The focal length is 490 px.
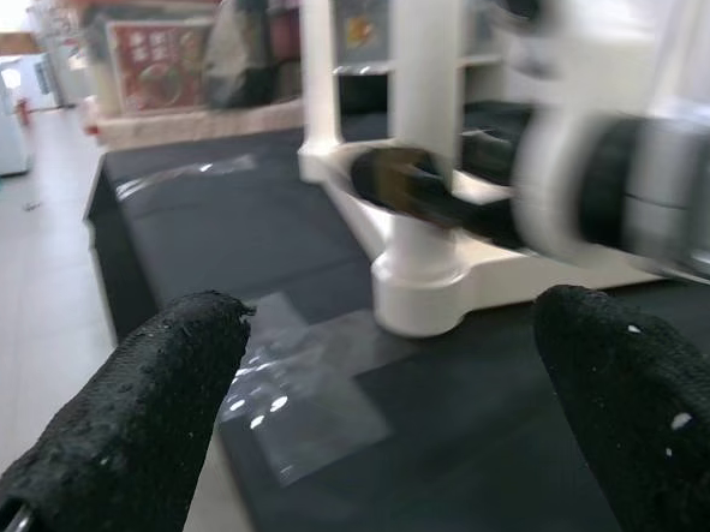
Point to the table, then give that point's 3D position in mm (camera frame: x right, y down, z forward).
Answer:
[491,424], at (62, 72, 222)

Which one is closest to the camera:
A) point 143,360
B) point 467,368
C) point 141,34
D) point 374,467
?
point 143,360

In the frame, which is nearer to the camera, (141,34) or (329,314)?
(329,314)

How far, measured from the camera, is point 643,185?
152 millimetres

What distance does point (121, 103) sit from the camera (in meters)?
1.07

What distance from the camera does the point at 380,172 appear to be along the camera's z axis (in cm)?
24.1

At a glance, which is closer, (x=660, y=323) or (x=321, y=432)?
(x=660, y=323)

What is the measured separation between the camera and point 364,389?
0.25 m

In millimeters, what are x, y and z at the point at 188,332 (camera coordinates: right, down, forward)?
(-26, 10, 78)

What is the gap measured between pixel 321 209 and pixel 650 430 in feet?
1.40

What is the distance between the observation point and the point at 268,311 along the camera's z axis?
31.5 cm

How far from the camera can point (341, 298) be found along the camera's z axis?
32.7 cm

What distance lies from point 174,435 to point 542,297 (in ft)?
0.24

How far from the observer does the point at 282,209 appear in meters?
0.48

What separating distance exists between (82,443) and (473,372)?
0.22 m

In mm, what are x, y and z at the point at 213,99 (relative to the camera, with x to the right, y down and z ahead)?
(-326, -384, 1129)

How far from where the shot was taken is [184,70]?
109.6cm

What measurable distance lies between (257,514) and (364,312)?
0.479 ft
